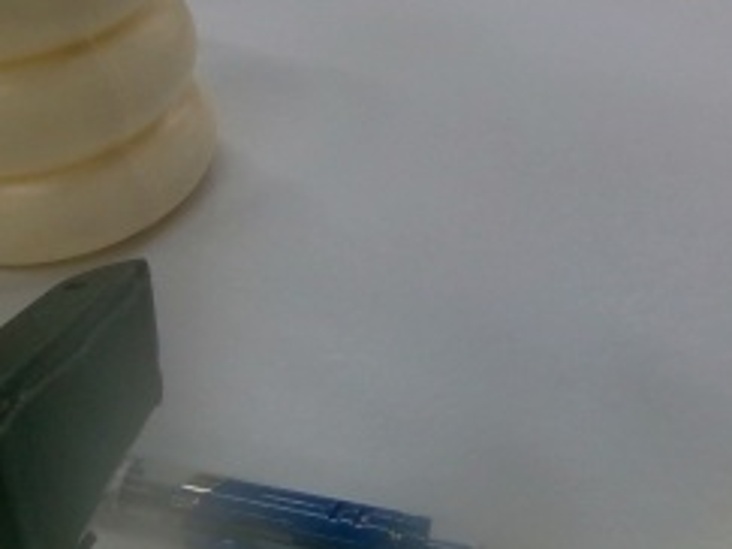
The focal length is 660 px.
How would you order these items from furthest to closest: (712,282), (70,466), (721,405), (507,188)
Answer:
(507,188)
(712,282)
(721,405)
(70,466)

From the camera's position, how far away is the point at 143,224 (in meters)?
0.204

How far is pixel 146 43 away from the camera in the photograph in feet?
0.592

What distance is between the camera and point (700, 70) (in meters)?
0.275

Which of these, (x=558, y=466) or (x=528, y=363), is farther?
(x=528, y=363)

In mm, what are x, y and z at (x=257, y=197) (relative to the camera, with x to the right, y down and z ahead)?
(-37, -26, 224)

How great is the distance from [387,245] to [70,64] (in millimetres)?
100

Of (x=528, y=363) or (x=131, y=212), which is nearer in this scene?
(x=528, y=363)

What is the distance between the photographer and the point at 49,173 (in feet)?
0.593

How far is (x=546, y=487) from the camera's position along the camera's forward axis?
0.145m

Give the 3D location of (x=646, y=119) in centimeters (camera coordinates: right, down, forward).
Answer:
(11.0, -6.1, 24.9)

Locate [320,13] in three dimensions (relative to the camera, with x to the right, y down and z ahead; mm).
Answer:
(-23, -133, 328)

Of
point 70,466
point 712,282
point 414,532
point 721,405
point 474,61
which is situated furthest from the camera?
point 474,61

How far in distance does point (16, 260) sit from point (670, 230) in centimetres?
19.8

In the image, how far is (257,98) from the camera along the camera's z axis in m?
0.272

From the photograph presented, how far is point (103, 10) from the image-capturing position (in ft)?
0.537

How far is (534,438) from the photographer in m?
0.154

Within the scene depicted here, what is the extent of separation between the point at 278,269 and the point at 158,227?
0.151 feet

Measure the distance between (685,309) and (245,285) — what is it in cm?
12.6

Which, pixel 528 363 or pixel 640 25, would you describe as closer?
pixel 528 363

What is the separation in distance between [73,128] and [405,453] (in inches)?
4.67

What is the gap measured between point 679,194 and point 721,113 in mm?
62

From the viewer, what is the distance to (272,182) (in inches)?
9.06
